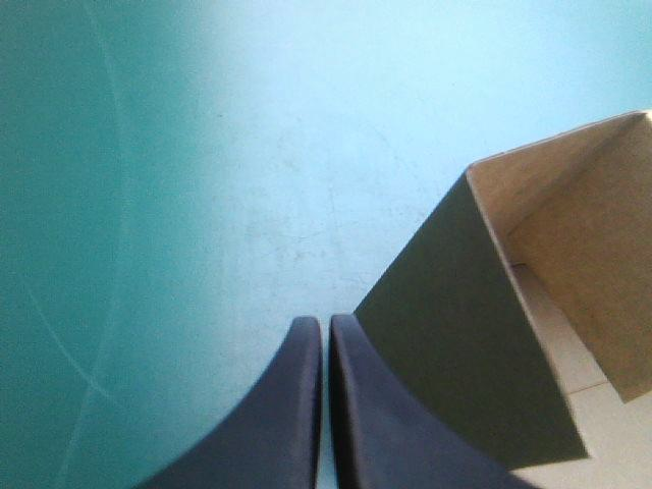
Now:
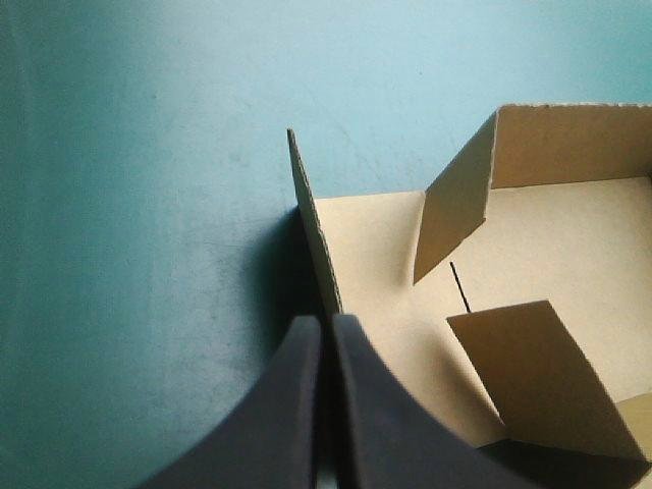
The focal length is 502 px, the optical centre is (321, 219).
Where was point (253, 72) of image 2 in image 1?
[302, 91]
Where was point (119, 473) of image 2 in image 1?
[200, 417]
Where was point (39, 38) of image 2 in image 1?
[128, 73]
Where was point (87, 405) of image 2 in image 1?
[173, 363]
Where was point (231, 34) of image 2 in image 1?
[283, 60]
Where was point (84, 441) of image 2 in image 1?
[171, 391]
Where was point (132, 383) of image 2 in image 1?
[209, 346]
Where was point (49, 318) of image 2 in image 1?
[142, 293]
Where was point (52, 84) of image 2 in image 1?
[139, 109]
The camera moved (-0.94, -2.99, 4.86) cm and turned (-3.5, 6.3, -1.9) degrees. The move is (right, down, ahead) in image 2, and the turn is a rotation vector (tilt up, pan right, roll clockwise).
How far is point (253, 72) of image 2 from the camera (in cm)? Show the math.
Match in image 1: (302, 91)
Lens distortion: small
Without the rotation = (302, 91) rotated by (3.5, -6.3, 1.9) degrees = (250, 55)
Parallax in y = 55 - 72 = -17 px
Pixels from centre = 55 - 219 = -164 px
Depth = (focal length * move down - pixels from centre * move ahead) / parallax = (502 * (-2.99) - (-164) * 4.86) / (-17) = (-1500.98 - (-797.04)) / (-17) = -703.94 / (-17) = 41.4 cm
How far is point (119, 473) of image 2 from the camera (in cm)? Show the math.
Match in image 1: (200, 417)
Lens distortion: small
Without the rotation = (200, 417) rotated by (3.5, -6.3, 1.9) degrees = (137, 383)
Parallax in y = 383 - 473 = -90 px
Pixels from centre = 383 - 219 = 164 px
Depth = (focal length * move down - pixels from centre * move ahead) / parallax = (502 * (-2.99) - 164 * 4.86) / (-90) = (-1500.98 - 797.04) / (-90) = -2298.02 / (-90) = 25.5 cm
